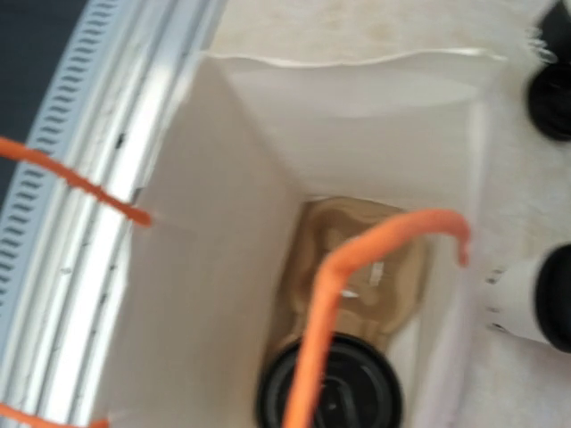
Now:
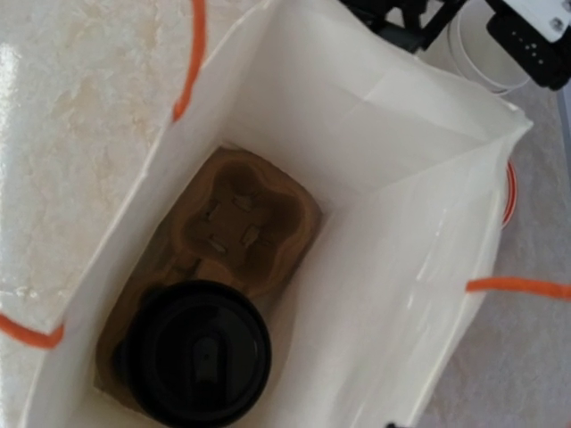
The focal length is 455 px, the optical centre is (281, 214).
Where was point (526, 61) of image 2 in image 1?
moved
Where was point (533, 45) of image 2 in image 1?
moved
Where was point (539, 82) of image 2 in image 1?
moved
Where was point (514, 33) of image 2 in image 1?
moved
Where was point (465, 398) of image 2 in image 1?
out of view
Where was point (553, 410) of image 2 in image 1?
out of view
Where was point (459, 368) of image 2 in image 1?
out of view
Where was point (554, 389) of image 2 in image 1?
out of view
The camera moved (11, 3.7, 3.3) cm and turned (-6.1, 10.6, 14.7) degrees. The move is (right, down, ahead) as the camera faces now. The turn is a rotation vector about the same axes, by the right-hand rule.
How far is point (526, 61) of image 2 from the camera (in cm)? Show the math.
Match in image 1: it moved, so can't triangulate
Depth by eye ≈ 21.1 cm
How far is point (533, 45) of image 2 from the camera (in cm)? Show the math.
Match in image 1: it moved, so can't triangulate
Depth by eye ≈ 20.4 cm
